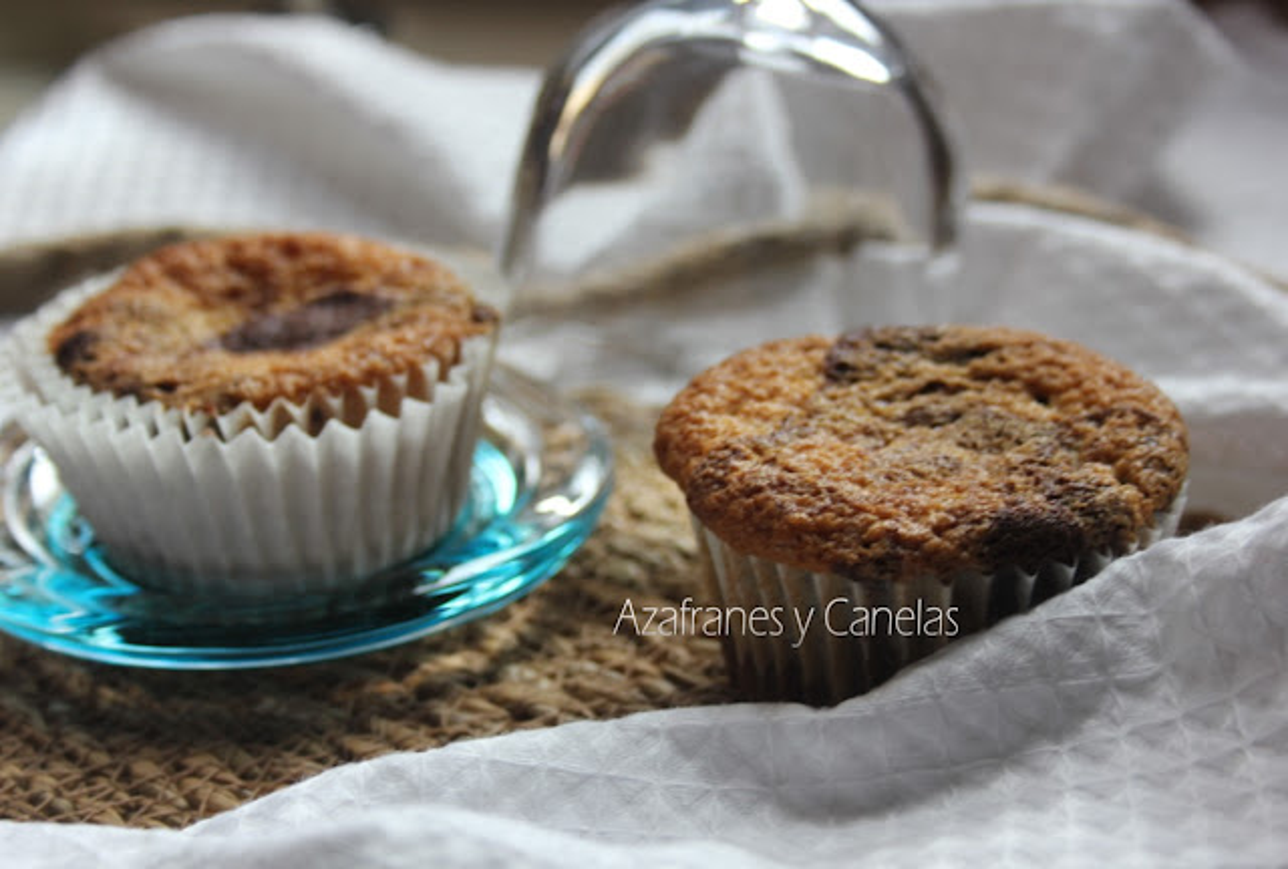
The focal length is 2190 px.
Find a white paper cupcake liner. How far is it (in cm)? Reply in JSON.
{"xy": [868, 614], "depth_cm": 28.3}
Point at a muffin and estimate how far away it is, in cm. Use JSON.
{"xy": [908, 491], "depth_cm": 28.2}
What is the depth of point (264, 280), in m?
0.35
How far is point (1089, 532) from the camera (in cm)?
27.7
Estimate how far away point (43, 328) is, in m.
0.34
